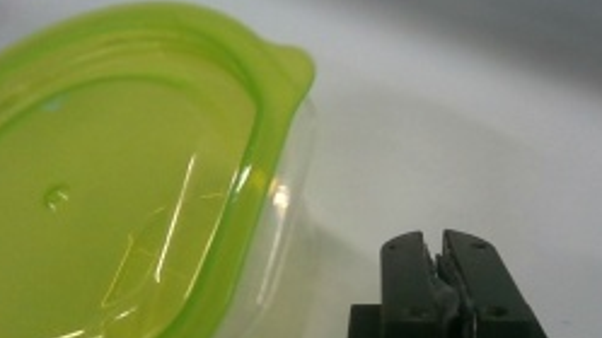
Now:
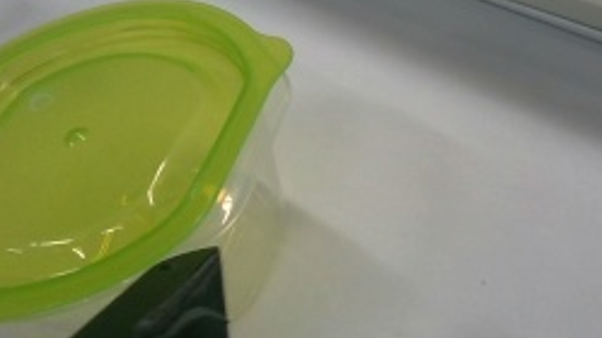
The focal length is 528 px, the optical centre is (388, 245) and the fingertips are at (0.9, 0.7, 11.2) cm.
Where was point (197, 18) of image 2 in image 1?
[187, 25]
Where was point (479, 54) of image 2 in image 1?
[527, 24]
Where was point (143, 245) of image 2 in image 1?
[175, 335]
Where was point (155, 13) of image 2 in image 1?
[135, 21]
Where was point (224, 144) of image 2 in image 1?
[241, 195]
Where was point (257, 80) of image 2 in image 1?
[273, 108]
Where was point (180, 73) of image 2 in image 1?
[171, 97]
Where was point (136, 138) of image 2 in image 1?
[129, 192]
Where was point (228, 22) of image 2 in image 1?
[228, 29]
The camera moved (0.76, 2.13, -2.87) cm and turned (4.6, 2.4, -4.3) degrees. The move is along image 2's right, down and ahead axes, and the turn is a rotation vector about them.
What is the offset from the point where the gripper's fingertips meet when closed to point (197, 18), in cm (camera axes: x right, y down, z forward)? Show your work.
In image 1: (187, 25)
Lens distortion: small
With the camera's turn undone = (187, 25) rotated by (-4.6, -2.4, 4.3) degrees = (183, 55)
Shift in y = 55 - 18 = 37 px
Pixels from centre = 55 - 245 = -190 px
Depth = (focal length * move down - pixels from centre * move ahead) / shift = (528 * 2.13 - (-190) * (-2.87)) / 37 = (1124.64 - 545.3) / 37 = 579.34 / 37 = 15.7 cm
Right of the camera ~ -5.8 cm
Down from the camera ~ -6.9 cm
Offset = (right, down, depth) - fingertips = (-5.8, -6.9, 15.7) - (0.9, 0.7, 11.2) = (-6.7, -7.6, 4.5) cm
Would closing now pinch that exact spot? no
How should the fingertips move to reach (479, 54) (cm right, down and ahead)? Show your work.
In image 1: (527, 24)
Lens distortion: small
With the camera's turn undone = (527, 24) rotated by (-4.6, -2.4, 4.3) degrees = (514, 84)
Shift in x = 514 - 479 = 35 px
Pixels from centre = 514 - 388 = 126 px
Depth = (focal length * move right - pixels from centre * move ahead) / shift = (528 * 0.76 - 126 * (-2.87)) / 35 = (401.28 - (-361.62)) / 35 = 762.9 / 35 = 21.8 cm
Right of the camera = (x - centre x) * depth / focal length = (479 - 388) * 21.8 / 528 = 3.8 cm
Down from the camera = (y - centre y) * depth / focal length = (54 - 245) * 21.8 / 528 = -7.9 cm
Offset = (right, down, depth) - fingertips = (3.8, -7.9, 21.8) - (0.9, 0.7, 11.2) = (2.9, -8.6, 10.6) cm
Would closing now pinch that exact spot? no
